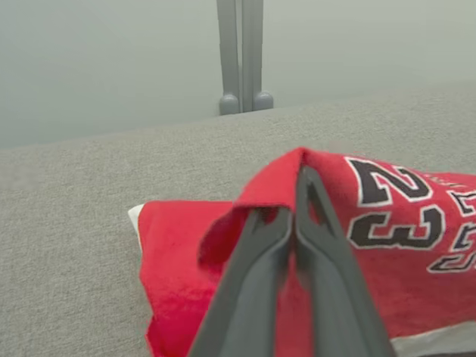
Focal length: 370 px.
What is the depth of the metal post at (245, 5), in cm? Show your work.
Real size ≈ 8.0 cm
Endpoints: (217, 6), (263, 5)
Size in pixels = √((263 - 217)² + (6 - 5)²) = 46 px
Distance = focal length · real size / size in pixels = 370 · 8.0 / 46 = 64.3 cm
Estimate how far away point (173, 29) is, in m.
0.627
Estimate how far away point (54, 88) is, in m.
0.617
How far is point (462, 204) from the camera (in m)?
0.125
